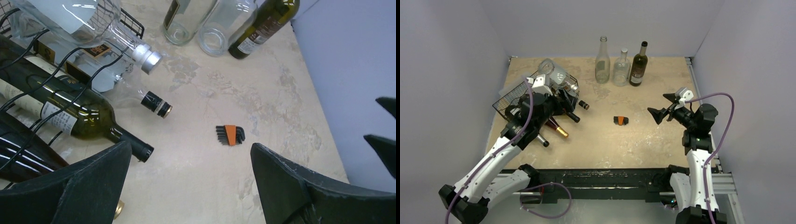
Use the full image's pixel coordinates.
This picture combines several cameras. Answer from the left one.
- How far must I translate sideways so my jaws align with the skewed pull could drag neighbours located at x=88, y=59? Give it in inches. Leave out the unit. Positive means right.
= -6.6
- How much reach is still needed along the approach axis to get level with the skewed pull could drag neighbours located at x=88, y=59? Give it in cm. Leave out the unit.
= 19.0
